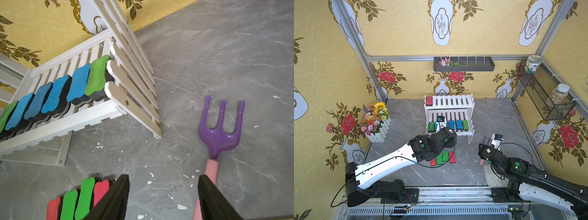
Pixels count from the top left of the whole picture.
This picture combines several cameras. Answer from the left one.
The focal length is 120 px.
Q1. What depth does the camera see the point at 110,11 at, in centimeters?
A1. Approximately 21.0 centimeters.

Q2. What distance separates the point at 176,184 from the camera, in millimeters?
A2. Approximately 222 millimeters.

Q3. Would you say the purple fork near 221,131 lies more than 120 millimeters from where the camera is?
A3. Yes.

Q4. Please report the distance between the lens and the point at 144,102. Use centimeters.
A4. Approximately 23.0 centimeters.

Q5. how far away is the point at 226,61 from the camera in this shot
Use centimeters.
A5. Approximately 28.4 centimeters.

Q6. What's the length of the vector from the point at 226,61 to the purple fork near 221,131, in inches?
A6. Approximately 6.8 inches.

